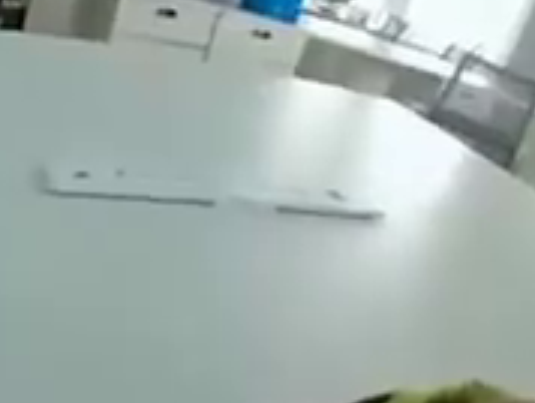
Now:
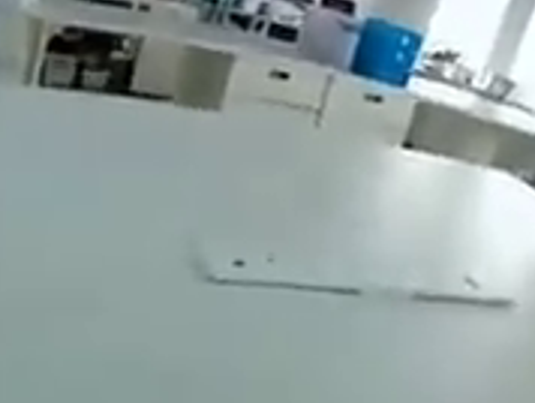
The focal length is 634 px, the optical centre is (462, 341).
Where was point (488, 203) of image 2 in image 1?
[367, 126]
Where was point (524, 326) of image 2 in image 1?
[393, 239]
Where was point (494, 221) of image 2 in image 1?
[370, 141]
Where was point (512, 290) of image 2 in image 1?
[381, 203]
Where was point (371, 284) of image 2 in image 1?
[227, 195]
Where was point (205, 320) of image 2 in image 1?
[43, 234]
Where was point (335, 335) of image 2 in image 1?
[181, 246]
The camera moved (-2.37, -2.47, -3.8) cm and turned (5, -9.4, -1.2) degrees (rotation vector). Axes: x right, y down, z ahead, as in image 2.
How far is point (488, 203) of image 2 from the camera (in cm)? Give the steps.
Match in image 1: (367, 126)
Lens distortion: too large to triangulate
Estimated depth ≈ 96.9 cm
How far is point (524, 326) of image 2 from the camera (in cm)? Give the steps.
Match in image 1: (393, 239)
Lens distortion: small
With the camera's turn undone = (393, 239) rotated by (-5, 9.4, 1.2) degrees = (499, 295)
Disparity in y = 295 − 326 = -31 px
Pixels from centre = 295 − 341 = -46 px
Depth = (focal length × move down − pixels from centre × move ahead) ÷ disparity = (634 × (-2.47) − (-46) × (-3.8)) ÷ (-31) = (-1565.98 − 174.8) ÷ (-31) = -1740.78 ÷ (-31) = 56.2 cm
